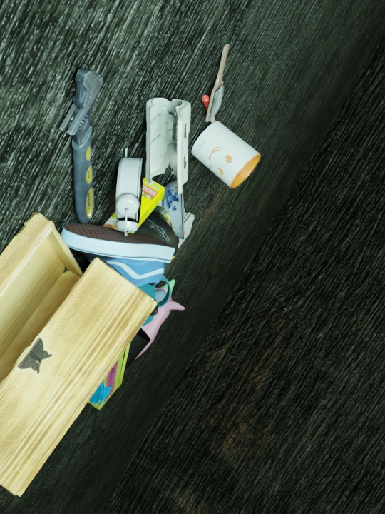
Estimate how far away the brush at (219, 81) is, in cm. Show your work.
Edge pixels: (229, 44), (208, 122)
True size across the line of sight: about 13.7 cm
Apparent size = sqrt((229 - 208)^2 + (122 - 44)^2) = 81 px
Focal length: about 650 px
Distance from the camera = focal length * true size / apparent size = 650 * 13.7 / 81 = 109.9 cm
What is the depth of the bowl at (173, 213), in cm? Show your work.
Edge pixels: (172, 180), (180, 239)
True size across the line of sight: about 11.0 cm
Apparent size = sqrt((180 - 172)^2 + (239 - 180)^2) = 60 px
Distance from the camera = focal length * true size / apparent size = 650 * 11.0 / 60 = 119.2 cm
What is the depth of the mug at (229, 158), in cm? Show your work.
Edge pixels: (200, 133), (250, 174)
True size across the line of sight: about 12.2 cm
Apparent size = sqrt((250 - 200)^2 + (174 - 133)^2) = 65 px
Distance from the camera = focal length * true size / apparent size = 650 * 12.2 / 65 = 122.0 cm
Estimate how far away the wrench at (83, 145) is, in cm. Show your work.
Edge pixels: (89, 69), (78, 222)
True size across the line of sight: about 18.8 cm
Apparent size = sqrt((89 - 78)^2 + (222 - 69)^2) = 153 px
Distance from the camera = focal length * true size / apparent size = 650 * 18.8 / 153 = 79.9 cm
